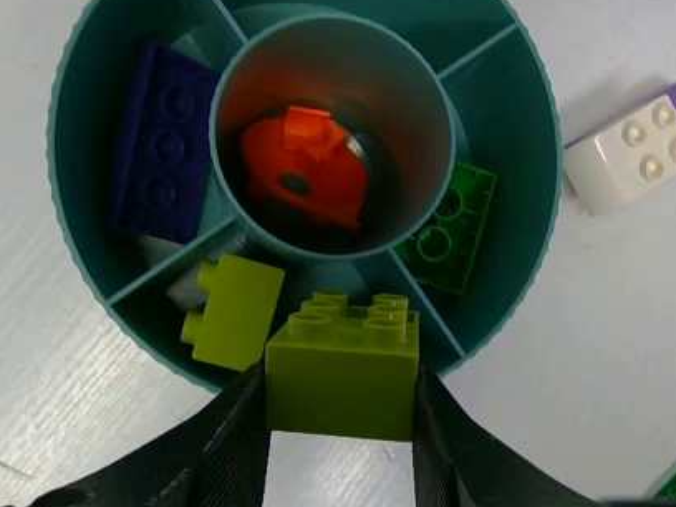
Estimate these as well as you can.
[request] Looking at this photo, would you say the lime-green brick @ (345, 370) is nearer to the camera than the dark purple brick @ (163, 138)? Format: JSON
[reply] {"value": true}
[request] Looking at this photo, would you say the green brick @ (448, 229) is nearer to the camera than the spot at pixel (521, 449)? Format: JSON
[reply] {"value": true}
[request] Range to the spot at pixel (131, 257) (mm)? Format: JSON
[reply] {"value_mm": 222}
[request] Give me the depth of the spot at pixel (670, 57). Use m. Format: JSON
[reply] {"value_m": 0.310}
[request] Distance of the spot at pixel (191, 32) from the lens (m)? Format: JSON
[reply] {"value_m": 0.242}
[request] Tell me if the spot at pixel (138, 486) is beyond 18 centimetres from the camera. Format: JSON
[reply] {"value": false}
